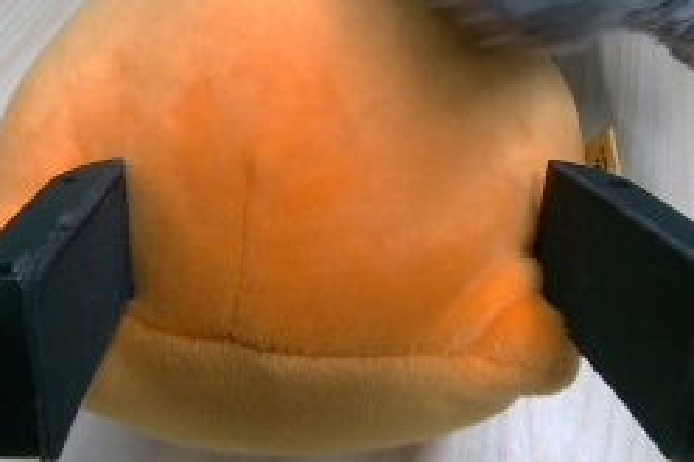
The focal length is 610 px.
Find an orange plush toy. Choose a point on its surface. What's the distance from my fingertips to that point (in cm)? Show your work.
Where the fingertips would meet: at (331, 197), depth ≈ 11.4 cm
Orange plush toy: at (275, 186), depth ≈ 8.4 cm
Forward = object depth - fingertip depth = 8.4 - 11.4 = -3.0 cm
Right of the fingertips ≈ -1.0 cm
Down from the fingertips ≈ -0.3 cm
Straight-line distance = √(forward² + right² + down²) = √((-3.0)² + (-1.0)² + (-0.3)²) = 3.2 cm
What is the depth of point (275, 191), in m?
0.08
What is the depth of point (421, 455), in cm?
15.2
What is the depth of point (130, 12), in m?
0.09
